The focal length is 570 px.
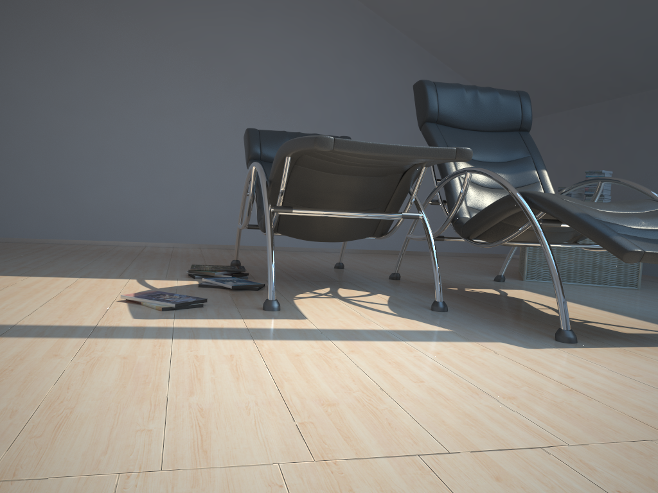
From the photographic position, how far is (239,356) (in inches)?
63.5

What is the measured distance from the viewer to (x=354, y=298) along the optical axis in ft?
9.16

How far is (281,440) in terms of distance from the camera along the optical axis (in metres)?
1.04

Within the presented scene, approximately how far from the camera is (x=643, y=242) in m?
1.97

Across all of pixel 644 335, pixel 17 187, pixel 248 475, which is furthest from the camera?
pixel 17 187

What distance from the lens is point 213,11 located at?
5.35 metres

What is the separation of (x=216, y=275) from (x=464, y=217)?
4.63 feet

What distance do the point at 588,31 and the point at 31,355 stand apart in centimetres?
431

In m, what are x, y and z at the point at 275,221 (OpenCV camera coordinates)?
(-0.26, -0.12, 2.77)

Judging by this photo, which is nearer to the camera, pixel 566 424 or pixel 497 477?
pixel 497 477

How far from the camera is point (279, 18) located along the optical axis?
18.1 feet

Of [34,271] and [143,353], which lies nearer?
[143,353]

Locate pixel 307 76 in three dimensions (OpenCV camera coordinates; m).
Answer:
(-0.21, -1.68, 5.61)

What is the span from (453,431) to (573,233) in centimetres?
204

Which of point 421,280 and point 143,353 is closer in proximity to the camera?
point 143,353

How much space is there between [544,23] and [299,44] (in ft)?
7.48

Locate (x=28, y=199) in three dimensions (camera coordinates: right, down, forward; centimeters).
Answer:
(-268, -42, 508)

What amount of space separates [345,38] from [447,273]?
277 cm

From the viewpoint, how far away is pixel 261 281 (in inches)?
129

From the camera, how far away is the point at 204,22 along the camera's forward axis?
5335 millimetres

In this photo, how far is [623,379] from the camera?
1.57 metres

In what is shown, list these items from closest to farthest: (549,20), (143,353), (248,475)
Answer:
1. (248,475)
2. (143,353)
3. (549,20)

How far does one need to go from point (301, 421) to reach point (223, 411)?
167mm
